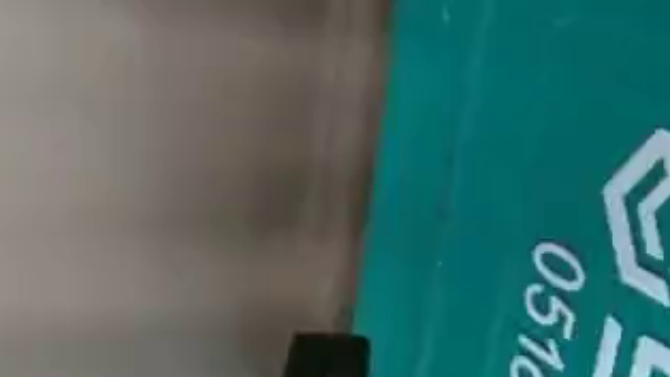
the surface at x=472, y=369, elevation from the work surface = 4.4 inches
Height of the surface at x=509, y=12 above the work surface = 3.5 inches
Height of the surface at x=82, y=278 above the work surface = 0.0 inches
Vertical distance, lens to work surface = 11.5 inches
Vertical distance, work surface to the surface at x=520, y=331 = 4.9 inches
